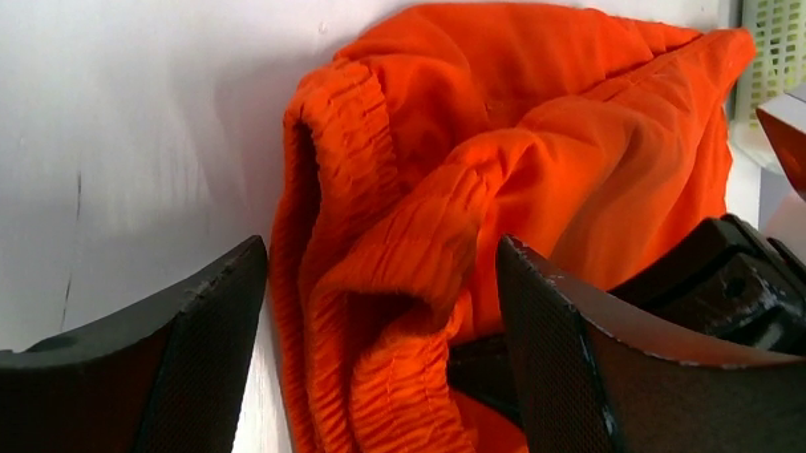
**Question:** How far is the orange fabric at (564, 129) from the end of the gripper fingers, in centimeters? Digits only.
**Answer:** 10.4

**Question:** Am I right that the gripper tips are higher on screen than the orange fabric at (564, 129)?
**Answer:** no

